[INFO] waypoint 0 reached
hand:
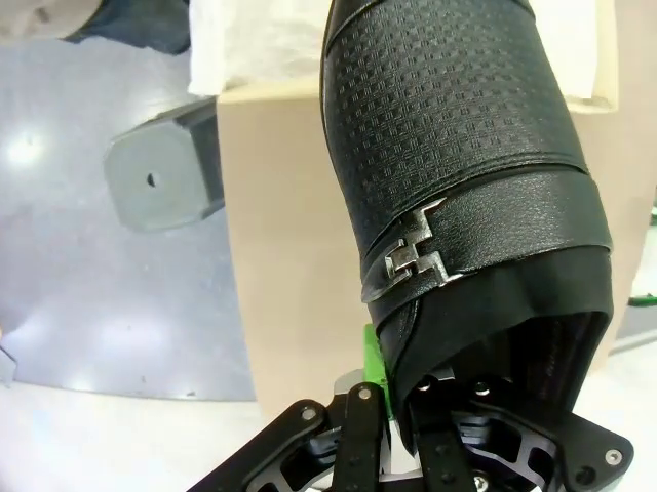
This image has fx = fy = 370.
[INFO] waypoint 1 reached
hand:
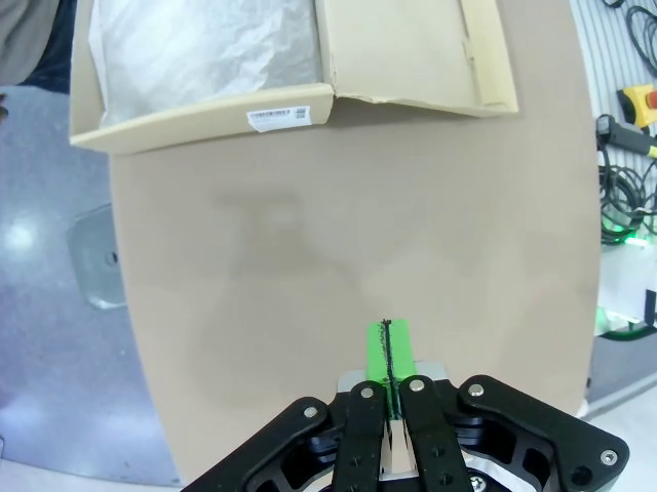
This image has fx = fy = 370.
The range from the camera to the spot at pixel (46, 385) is 131cm.
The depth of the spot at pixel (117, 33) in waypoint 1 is 25cm.
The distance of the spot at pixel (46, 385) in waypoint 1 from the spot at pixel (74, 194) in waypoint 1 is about 92cm.
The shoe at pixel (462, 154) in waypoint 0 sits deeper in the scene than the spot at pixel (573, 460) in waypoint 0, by 3cm.
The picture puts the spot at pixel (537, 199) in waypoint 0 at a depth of 9cm.
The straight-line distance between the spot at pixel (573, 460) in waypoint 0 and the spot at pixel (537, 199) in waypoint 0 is 7cm.
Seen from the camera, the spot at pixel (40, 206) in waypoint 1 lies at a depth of 119cm.
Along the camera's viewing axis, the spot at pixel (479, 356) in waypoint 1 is 42cm out.
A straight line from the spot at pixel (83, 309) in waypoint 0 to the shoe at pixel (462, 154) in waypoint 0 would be 180cm long.
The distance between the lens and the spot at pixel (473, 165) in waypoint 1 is 39cm.
